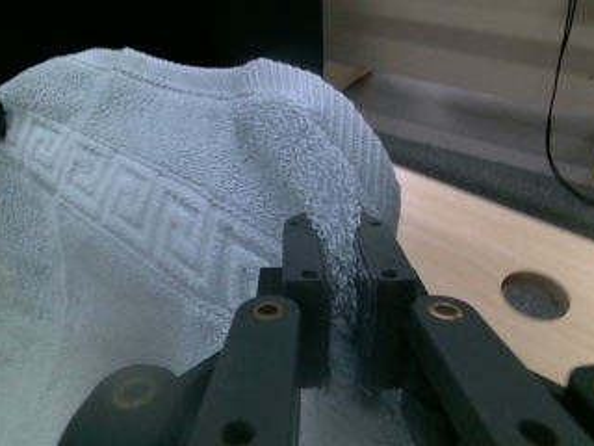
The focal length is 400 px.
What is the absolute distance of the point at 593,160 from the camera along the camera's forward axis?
4.260ft

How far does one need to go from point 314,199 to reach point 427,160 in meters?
1.49

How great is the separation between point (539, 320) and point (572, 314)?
2.5 cm

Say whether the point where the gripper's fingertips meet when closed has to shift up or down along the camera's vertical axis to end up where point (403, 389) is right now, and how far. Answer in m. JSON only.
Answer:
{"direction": "down", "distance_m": 0.028}

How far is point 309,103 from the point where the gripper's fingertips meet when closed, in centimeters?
7.4

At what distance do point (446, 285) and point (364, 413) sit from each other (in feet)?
0.90

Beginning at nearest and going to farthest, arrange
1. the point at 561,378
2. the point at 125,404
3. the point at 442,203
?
the point at 125,404
the point at 561,378
the point at 442,203

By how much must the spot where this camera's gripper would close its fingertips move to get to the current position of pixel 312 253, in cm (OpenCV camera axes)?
(-0.5, 0.1, -1.9)

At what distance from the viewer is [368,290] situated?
0.08m

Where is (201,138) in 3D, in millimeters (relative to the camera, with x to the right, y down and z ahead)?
(-43, -38, 183)

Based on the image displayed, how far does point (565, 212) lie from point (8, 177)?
4.624 ft

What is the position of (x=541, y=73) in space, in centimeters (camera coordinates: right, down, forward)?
(71.6, -43.9, 117.6)

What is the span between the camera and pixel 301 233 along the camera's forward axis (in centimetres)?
11.1

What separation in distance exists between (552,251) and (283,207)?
12.29 inches

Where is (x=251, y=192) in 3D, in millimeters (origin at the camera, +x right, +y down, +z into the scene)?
(-18, -12, 162)

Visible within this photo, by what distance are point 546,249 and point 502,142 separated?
125.9 cm

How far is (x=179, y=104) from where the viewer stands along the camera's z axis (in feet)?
0.65

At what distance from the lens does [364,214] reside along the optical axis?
0.13 m

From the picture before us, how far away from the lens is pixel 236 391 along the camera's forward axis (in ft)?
0.18

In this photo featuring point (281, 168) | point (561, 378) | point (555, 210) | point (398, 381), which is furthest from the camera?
point (555, 210)

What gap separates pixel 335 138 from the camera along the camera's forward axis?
0.15 metres

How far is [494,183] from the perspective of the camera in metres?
1.38

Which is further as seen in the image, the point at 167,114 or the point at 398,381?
the point at 167,114

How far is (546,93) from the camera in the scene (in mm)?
1206

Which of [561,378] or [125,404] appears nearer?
[125,404]

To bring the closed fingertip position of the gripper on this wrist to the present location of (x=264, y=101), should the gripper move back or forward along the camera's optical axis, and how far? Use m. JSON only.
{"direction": "forward", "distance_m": 0.052}
